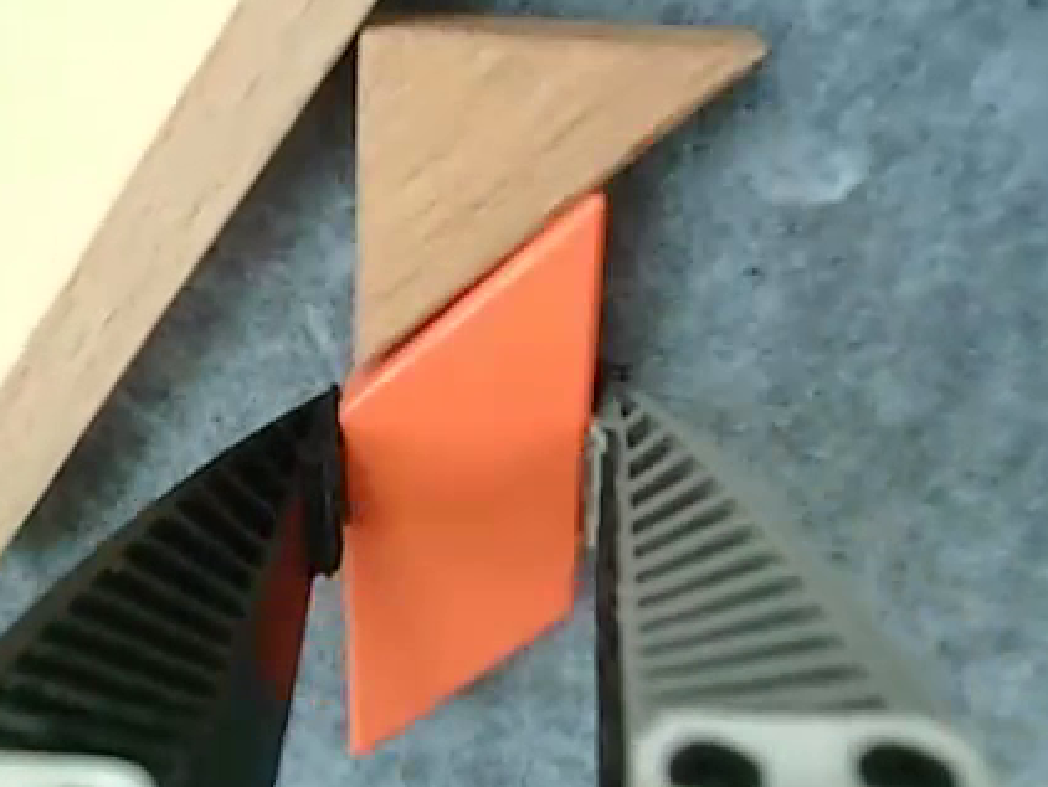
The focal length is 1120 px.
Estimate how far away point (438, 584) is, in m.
0.125
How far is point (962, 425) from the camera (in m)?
0.124
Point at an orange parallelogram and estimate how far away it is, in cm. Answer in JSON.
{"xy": [468, 539], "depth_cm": 12.2}
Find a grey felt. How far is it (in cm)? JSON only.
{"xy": [959, 40], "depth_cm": 10.5}
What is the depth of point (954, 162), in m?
0.110
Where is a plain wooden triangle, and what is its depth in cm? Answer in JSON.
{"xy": [490, 155], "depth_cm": 10.1}
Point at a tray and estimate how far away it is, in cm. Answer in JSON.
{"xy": [291, 40], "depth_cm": 9.8}
